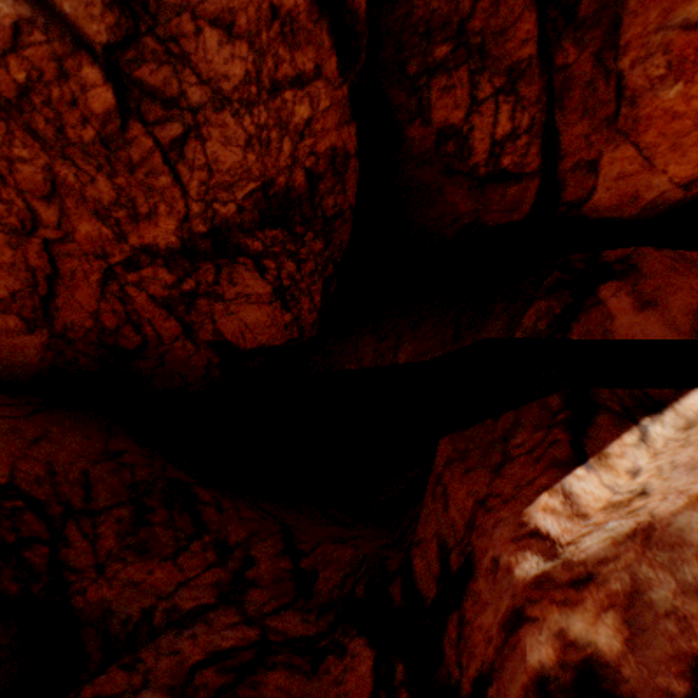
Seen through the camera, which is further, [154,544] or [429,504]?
[154,544]

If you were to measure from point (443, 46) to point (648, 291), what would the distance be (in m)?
3.62

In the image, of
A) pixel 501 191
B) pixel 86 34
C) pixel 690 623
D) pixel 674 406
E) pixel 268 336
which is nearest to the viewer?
pixel 690 623

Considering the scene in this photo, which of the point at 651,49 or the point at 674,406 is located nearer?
the point at 674,406

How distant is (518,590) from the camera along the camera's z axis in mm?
3995

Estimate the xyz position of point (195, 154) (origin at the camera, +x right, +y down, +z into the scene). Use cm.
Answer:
(-178, -226, 620)

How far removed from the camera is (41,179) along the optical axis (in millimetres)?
6406

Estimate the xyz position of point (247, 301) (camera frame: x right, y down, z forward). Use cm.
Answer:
(-140, -70, 769)

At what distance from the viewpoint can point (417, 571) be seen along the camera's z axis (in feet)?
17.0

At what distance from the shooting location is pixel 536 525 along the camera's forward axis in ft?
14.0

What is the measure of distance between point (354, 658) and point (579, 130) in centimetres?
603

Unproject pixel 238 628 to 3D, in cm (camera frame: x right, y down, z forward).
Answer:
(-102, 251, 553)

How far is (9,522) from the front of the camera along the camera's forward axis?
6.21 metres

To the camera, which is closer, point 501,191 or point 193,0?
point 193,0

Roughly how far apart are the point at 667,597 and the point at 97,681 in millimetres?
4533

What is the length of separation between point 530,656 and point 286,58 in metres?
5.46

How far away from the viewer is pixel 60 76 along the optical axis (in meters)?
5.61

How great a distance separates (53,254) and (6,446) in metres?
2.40

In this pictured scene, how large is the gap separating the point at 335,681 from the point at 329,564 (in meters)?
1.22

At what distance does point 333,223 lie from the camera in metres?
6.85

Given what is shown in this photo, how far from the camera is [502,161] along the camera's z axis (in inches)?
262

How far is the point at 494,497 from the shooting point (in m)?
4.69

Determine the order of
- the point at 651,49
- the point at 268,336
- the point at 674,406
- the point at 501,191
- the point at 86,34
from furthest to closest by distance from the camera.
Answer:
1. the point at 268,336
2. the point at 501,191
3. the point at 651,49
4. the point at 86,34
5. the point at 674,406
